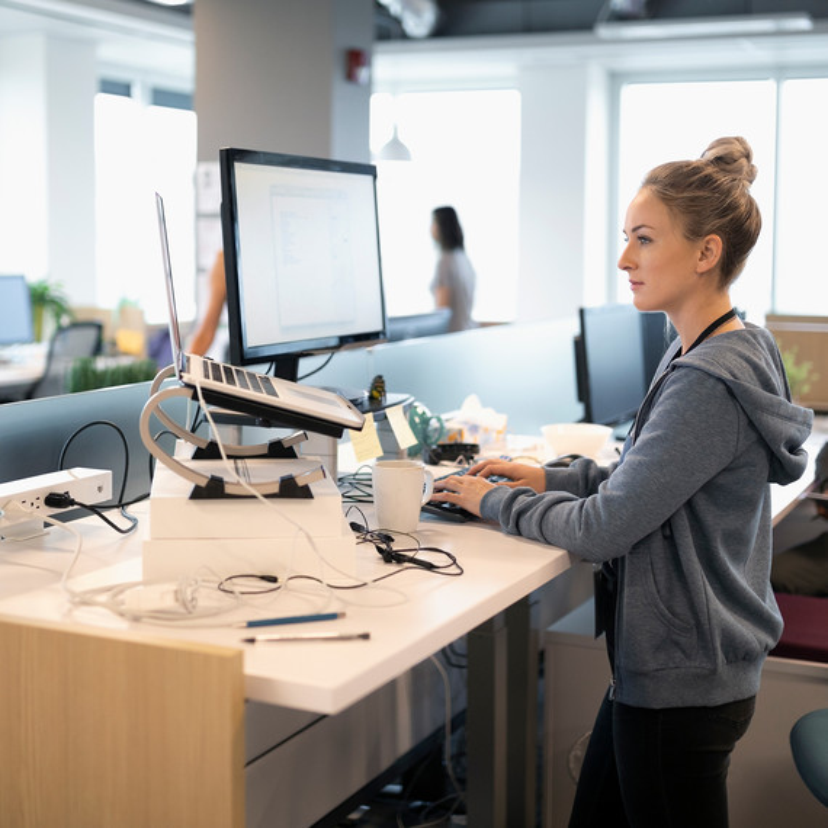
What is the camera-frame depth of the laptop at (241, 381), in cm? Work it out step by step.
Opposite edges: (155, 196), (363, 423)
Physical size across the line of sight ≈ 39.4 cm
Size in the image = √((363 - 155)² + (423 - 196)²) = 308 px
Focal length ≈ 1150 px
Distance = focal length · physical size / size in the image = 1150 · 39.4 / 308 = 147.1 cm
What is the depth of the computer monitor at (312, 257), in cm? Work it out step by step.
Opposite edges: (293, 155), (295, 361)
Physical size across the line of sight ≈ 35.2 cm
Size in the image = √((295 - 293)² + (361 - 155)²) = 206 px
Distance = focal length · physical size / size in the image = 1150 · 35.2 / 206 = 196.5 cm
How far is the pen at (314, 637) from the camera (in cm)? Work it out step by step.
Opposite edges: (242, 640), (370, 636)
Physical size across the line of sight ≈ 14.1 cm
Size in the image = √((370 - 242)² + (640 - 636)²) = 128 px
Distance = focal length · physical size / size in the image = 1150 · 14.1 / 128 = 126.7 cm
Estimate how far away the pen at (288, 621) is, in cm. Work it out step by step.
Opposite edges: (244, 624), (344, 615)
Physical size across the line of sight ≈ 11.5 cm
Size in the image = √((344 - 244)² + (624 - 615)²) = 100 px
Distance = focal length · physical size / size in the image = 1150 · 11.5 / 100 = 132.2 cm
